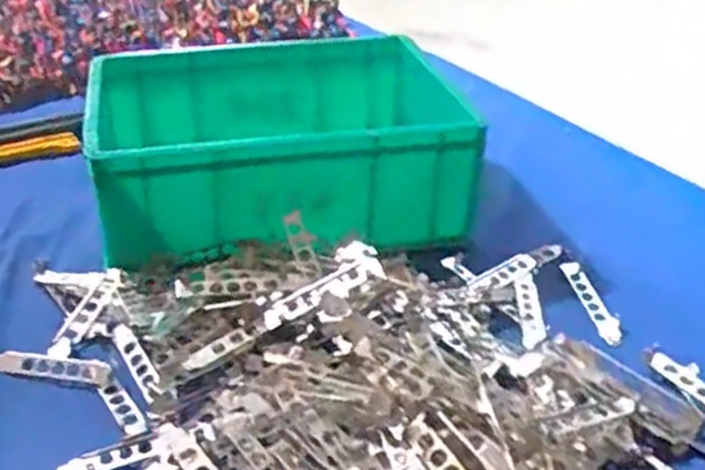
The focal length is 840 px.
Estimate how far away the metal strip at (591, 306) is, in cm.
80.4
